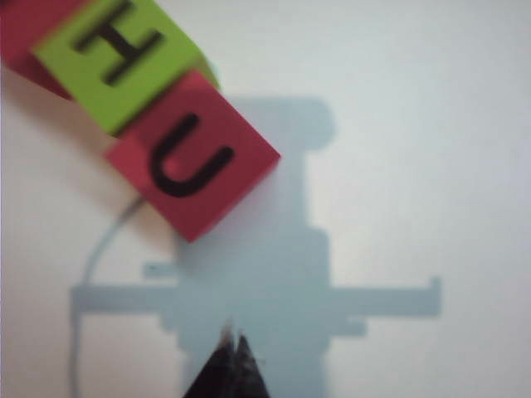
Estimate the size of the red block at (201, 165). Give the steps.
Physical size ~ 5.3 cm
Edges: (147, 109), (236, 201)
Apparent size = sqrt((236 - 147)**2 + (201 - 109)**2) = 128 px
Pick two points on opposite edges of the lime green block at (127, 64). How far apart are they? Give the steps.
Physical size ~ 5.1 cm
Edges: (82, 105), (174, 24)
Apparent size = sqrt((174 - 82)**2 + (105 - 24)**2) = 123 px
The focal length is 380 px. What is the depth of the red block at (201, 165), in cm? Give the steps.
Depth = focal length * physical size / apparent size = 380 * 5.3 / 128 = 15.7 cm
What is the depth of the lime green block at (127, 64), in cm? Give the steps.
Depth = focal length * physical size / apparent size = 380 * 5.1 / 123 = 15.8 cm
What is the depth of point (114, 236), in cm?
20.1
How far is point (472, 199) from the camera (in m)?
0.20
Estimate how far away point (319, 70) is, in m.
0.20
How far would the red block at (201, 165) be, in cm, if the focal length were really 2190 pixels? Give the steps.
Depth = focal length * physical size / apparent size = 2190 * 5.3 / 128 = 90.7 cm
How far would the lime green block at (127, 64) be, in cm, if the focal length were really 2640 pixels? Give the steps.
Depth = focal length * physical size / apparent size = 2640 * 5.1 / 123 = 109.5 cm
